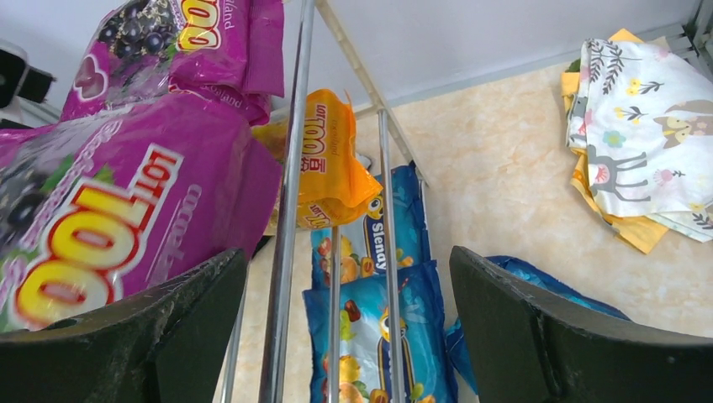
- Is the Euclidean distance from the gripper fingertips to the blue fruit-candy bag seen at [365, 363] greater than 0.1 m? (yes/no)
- yes
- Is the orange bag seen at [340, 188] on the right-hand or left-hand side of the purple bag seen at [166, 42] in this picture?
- right
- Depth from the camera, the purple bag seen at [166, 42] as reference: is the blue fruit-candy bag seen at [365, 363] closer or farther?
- farther
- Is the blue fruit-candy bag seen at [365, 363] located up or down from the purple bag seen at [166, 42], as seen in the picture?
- down
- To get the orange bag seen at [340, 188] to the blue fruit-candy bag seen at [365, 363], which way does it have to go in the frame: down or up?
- down
